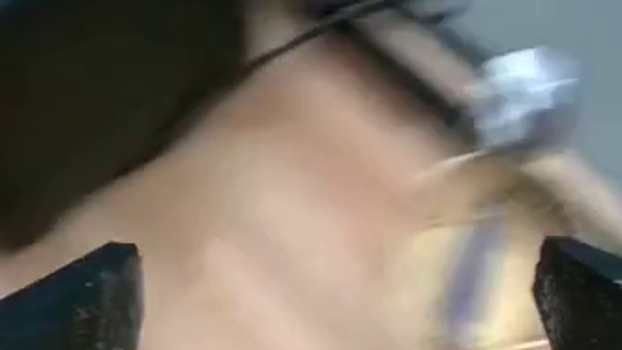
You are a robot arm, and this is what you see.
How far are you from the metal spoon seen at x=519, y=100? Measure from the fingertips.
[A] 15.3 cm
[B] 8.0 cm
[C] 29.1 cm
A
